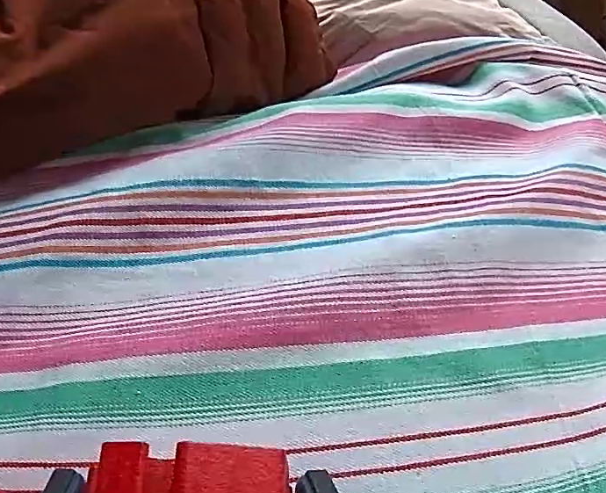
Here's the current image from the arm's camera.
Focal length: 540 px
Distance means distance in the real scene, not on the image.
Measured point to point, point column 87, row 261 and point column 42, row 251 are 1.8 cm apart.
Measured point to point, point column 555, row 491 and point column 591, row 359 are 4.7 cm apart.
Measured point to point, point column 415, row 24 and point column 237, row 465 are 28.9 cm apart.
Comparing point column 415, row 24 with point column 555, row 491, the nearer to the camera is point column 555, row 491.
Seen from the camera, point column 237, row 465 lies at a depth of 10.0 cm.
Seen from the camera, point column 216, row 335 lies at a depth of 15.3 cm.
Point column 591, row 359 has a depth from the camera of 15.1 cm.
